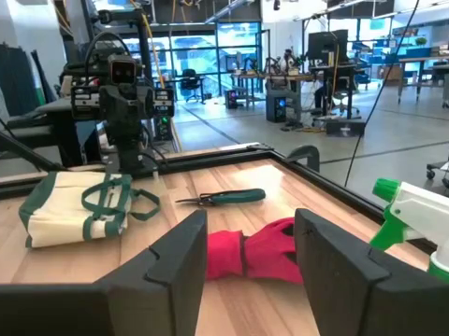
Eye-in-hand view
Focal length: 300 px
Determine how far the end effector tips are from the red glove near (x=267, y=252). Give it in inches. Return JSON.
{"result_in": 9.9}
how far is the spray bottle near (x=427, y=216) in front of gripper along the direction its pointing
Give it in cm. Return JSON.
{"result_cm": 7.8}
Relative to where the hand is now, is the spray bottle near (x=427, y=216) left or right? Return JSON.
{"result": "right"}
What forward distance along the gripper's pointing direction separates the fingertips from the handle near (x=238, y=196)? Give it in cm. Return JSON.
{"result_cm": 40.9}
